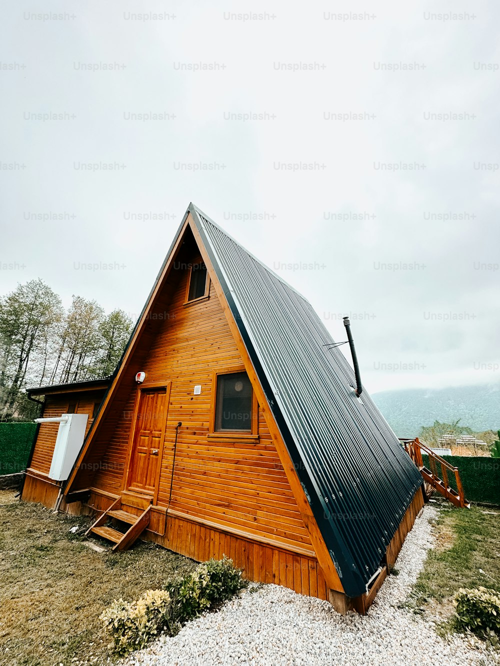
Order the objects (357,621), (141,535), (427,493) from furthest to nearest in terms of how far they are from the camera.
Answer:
(427,493) > (141,535) > (357,621)

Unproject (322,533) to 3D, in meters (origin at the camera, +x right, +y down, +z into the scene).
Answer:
(0.68, 1.88, 2.57)

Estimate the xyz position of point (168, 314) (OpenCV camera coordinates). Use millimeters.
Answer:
(-1829, -414, 6156)

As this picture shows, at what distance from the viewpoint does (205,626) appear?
2.74m

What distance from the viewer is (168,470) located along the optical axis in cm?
504

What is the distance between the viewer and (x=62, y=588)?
357cm

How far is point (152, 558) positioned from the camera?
4328mm

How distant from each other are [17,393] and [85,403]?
56.5 feet

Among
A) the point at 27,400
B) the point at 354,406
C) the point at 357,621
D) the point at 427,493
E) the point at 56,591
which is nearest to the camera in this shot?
the point at 357,621

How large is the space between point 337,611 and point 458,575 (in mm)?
2444

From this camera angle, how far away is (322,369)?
5.92m

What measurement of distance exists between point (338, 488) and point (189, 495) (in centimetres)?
265

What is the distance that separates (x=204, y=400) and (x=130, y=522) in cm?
260

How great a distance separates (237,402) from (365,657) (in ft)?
9.59

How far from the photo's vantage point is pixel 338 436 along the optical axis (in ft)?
13.9

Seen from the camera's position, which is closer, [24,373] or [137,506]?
[137,506]

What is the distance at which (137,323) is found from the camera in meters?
5.80

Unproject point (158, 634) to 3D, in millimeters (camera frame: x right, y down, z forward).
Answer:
(-885, 2923, 2668)

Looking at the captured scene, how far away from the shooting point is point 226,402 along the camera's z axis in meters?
4.59

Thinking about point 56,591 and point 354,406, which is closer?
point 56,591

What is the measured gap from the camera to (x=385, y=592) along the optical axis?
3420 millimetres

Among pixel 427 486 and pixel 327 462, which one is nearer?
pixel 327 462

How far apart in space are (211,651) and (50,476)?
639cm
